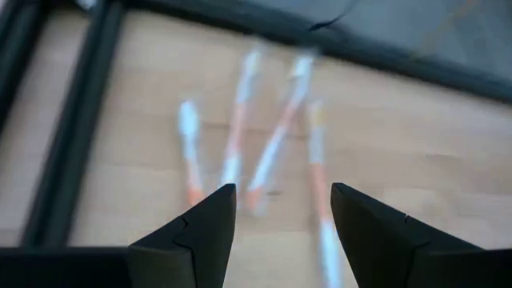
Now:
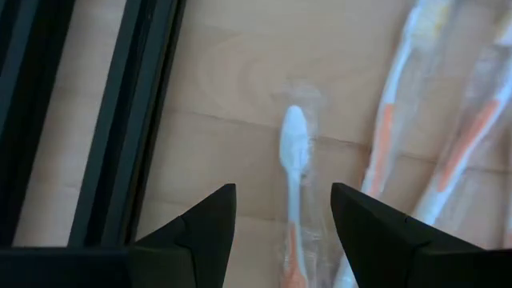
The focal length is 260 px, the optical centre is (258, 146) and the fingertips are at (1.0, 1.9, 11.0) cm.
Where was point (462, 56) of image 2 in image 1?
[272, 82]
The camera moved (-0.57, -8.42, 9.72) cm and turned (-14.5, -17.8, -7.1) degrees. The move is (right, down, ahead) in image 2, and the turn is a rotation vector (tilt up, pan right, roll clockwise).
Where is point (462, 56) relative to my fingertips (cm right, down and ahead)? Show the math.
Same point in image 1: (272, 82)
Lens distortion: small
With the camera's turn undone = (272, 82) rotated by (14.5, 17.8, 7.1) degrees = (378, 5)
Disparity in x = 378 - 462 = -84 px
Pixels from centre = 378 - 258 = 120 px
Depth = (focal length * move right - pixels from centre * move ahead) / disparity = (260 * (-0.57) - 120 * 9.72) / (-84) = (-148.2 - 1166.4) / (-84) = -1314.6 / (-84) = 15.6 cm
Right of the camera ≈ 12.4 cm
Down from the camera ≈ -5.5 cm
From the fingertips = (right, down, depth) - fingertips = (12.4, -5.5, 15.6) - (1.0, 1.9, 11.0) = (11.4, -7.4, 4.6) cm
Between the fingers? no
